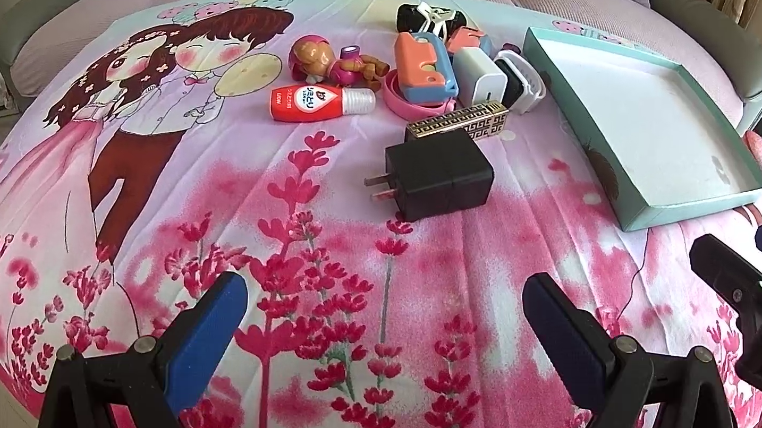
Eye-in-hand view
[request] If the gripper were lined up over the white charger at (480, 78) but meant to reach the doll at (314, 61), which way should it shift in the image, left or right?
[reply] left
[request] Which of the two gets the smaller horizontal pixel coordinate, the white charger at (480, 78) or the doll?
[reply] the doll
